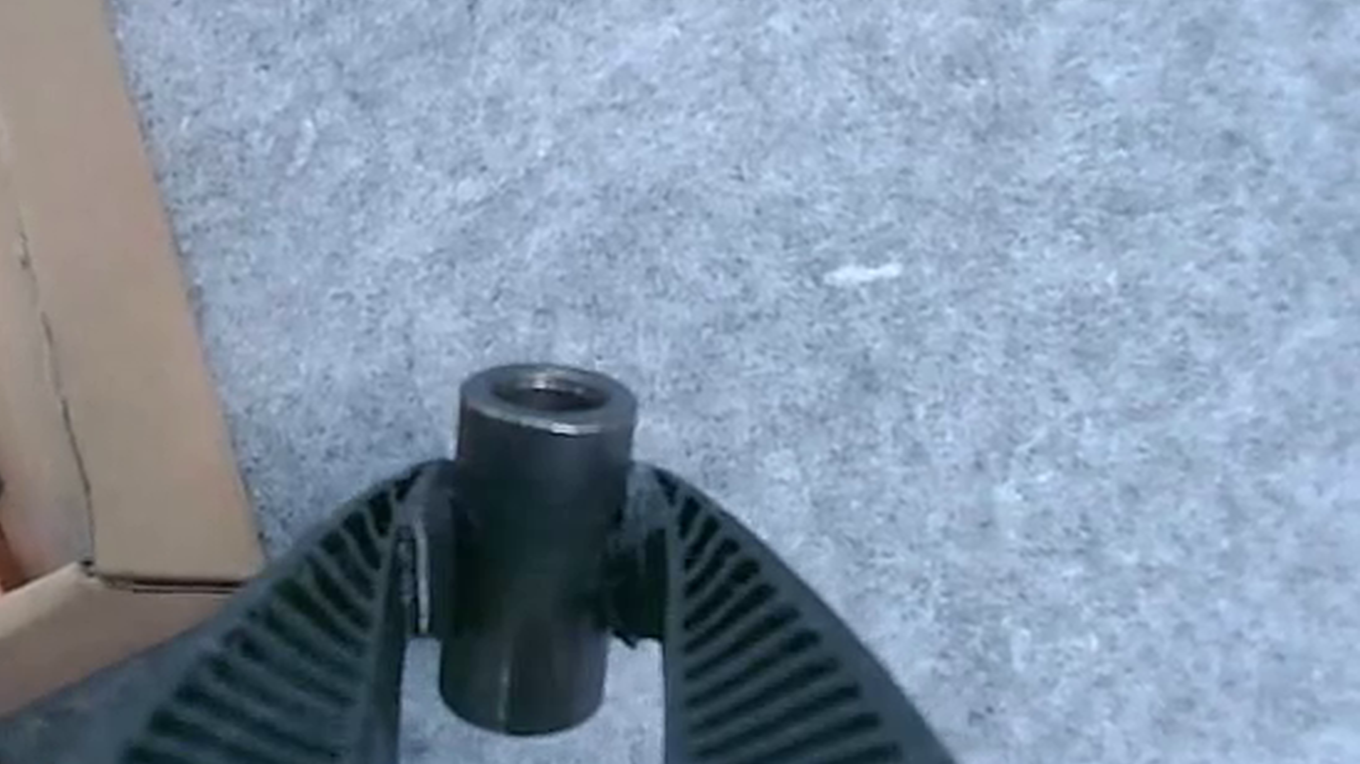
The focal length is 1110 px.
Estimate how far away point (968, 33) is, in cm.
20.0
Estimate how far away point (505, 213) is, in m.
0.209
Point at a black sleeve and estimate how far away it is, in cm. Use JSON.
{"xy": [540, 555], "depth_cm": 11.9}
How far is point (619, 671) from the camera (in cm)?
18.3
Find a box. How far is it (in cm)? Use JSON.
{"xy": [53, 236], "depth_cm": 17.6}
